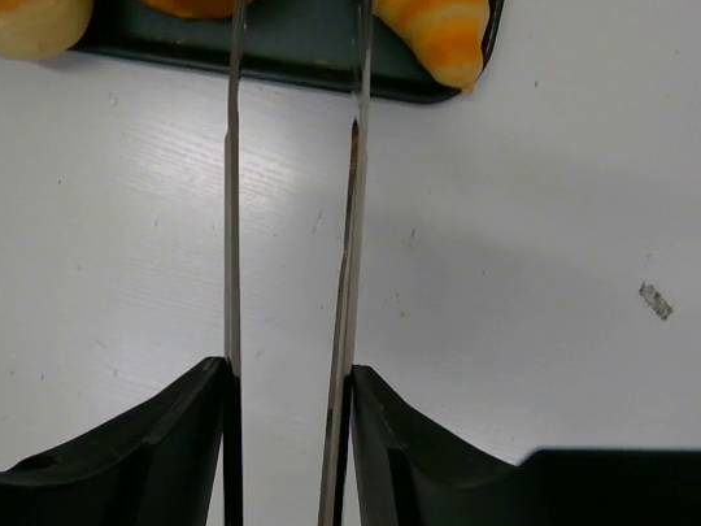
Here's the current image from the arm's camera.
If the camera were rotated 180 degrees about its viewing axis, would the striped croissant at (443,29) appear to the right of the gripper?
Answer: no
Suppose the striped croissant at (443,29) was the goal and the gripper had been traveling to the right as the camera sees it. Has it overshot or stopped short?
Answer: stopped short
